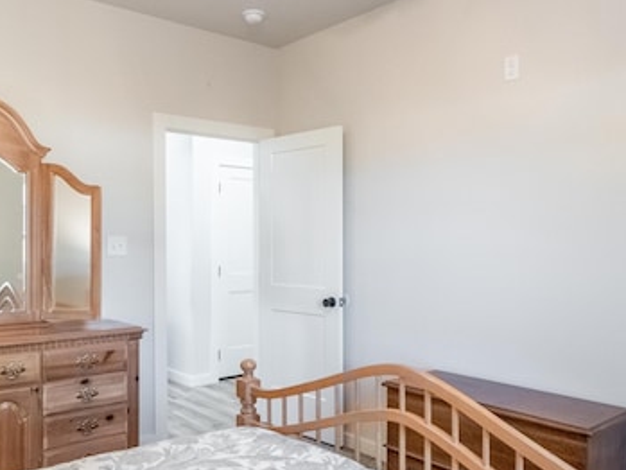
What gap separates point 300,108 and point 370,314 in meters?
1.45

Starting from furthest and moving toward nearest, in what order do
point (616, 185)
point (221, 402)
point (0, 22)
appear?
1. point (221, 402)
2. point (0, 22)
3. point (616, 185)

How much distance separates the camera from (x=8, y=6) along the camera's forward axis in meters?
3.03

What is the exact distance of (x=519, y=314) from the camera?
281 centimetres

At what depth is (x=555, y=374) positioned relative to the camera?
2.68 m

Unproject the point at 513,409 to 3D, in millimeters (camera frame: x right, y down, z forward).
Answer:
(801, 703, 2423)

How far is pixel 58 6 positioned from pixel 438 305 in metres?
2.57

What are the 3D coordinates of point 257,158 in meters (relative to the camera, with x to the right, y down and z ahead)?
(-0.38, -0.51, 4.09)

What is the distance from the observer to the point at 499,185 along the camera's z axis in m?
2.91

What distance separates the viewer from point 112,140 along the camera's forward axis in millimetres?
3377

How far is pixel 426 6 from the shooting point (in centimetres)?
323

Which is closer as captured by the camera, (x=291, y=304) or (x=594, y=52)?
(x=594, y=52)

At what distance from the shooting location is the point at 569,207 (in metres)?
2.66

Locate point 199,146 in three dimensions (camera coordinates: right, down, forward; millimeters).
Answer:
(-1014, -786, 5345)

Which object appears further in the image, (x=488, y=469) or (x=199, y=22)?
(x=199, y=22)

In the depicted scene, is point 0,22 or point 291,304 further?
point 291,304

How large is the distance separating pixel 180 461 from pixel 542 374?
175 cm

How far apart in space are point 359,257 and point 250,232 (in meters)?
2.25

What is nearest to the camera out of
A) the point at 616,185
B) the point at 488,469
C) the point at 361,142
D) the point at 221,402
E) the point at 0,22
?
the point at 488,469

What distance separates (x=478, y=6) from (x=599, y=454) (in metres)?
2.08

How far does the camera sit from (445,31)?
3.15m

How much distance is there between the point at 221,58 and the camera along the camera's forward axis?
3.88 metres

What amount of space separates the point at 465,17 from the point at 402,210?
3.34 feet
